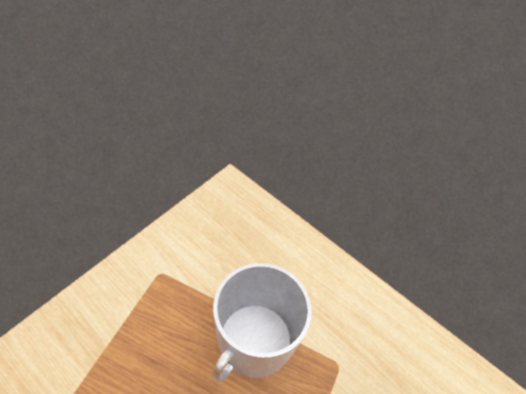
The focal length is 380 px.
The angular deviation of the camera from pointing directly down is 37 deg.
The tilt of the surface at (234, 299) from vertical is 1 deg.
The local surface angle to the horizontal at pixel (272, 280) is 90 deg.
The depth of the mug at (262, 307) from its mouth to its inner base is 11.6 centimetres.
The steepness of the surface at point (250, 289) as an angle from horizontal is 89 deg.
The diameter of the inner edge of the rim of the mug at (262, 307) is 9.3 centimetres.
